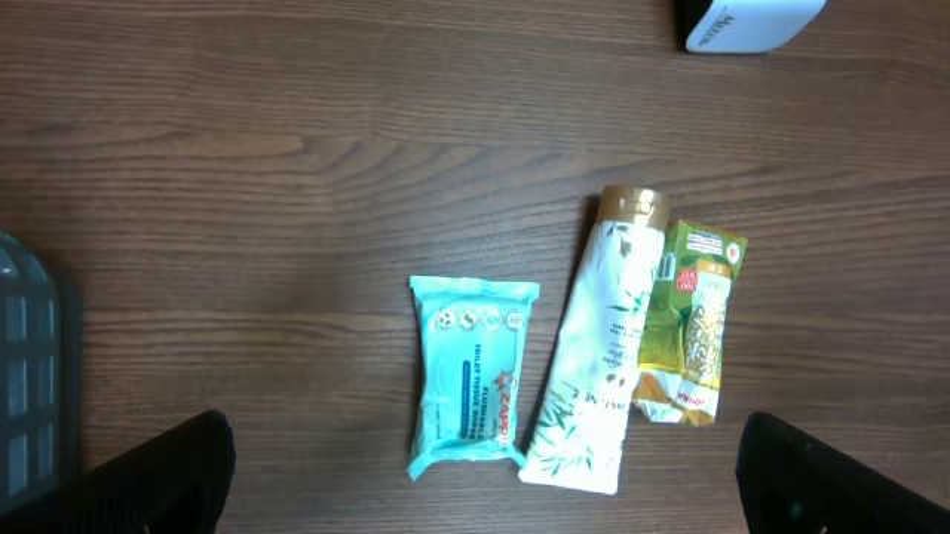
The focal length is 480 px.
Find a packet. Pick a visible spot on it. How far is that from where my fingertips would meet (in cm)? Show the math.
Where the fingertips would meet: pixel (473, 439), depth ≈ 9.5 cm
Packet: pixel (472, 312), depth ≈ 31.8 cm
Forward = object depth − fingertip depth = 31.8 − 9.5 = 22.3 cm
Right of the fingertips ≈ -0.3 cm
Down from the fingertips ≈ -0.5 cm
Total distance = √(forward² + right² + down²) = √(22.3² + (-0.3)² + (-0.5)²) = 22.3 cm
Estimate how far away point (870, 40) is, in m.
0.412
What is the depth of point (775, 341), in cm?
37.5
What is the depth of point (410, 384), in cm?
33.2
